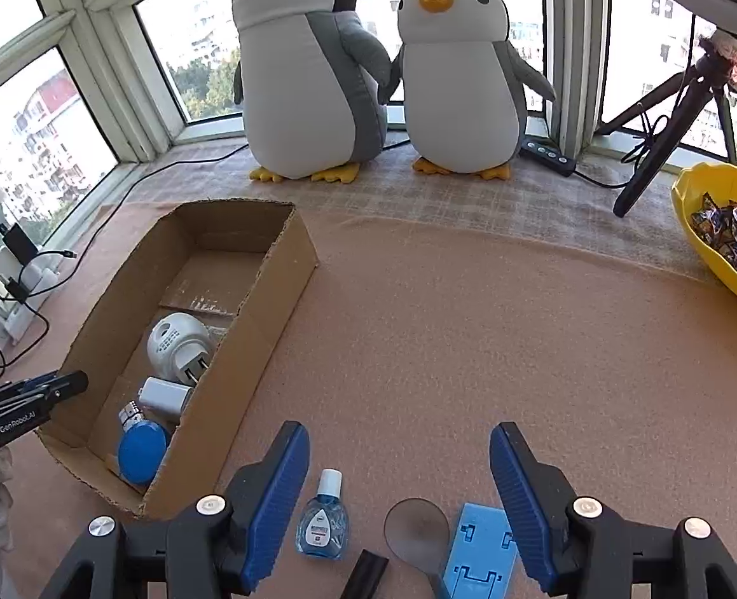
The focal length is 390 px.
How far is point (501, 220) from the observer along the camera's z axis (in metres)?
0.340

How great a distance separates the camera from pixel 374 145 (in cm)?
41.3

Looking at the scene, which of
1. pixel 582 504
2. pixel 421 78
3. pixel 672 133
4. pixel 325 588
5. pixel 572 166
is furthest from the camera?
pixel 572 166

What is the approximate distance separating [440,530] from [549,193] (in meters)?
0.318

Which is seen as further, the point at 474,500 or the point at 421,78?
the point at 421,78

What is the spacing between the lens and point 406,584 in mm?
177

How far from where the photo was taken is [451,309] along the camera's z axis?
0.289m

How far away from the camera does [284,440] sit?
0.103 m

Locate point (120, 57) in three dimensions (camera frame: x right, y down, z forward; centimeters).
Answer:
(-44.3, -43.2, 49.2)

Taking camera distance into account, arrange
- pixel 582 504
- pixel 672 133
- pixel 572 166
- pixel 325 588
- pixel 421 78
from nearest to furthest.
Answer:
pixel 582 504, pixel 325 588, pixel 672 133, pixel 421 78, pixel 572 166

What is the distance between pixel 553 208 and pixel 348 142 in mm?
223

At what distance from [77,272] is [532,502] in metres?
0.634

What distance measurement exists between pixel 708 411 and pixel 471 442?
6.88 inches

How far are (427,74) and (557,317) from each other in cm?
24.7

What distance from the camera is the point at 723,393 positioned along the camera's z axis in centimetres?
18.9

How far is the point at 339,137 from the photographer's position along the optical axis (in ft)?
1.308

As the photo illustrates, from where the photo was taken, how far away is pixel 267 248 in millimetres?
364

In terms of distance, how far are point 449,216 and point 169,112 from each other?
59.4 cm

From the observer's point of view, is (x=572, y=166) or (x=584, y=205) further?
(x=572, y=166)

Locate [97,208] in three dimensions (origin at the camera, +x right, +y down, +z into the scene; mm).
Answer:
(-499, -174, 584)

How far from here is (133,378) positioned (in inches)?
12.27

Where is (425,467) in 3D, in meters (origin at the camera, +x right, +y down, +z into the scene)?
(0.033, 0.101, 0.221)
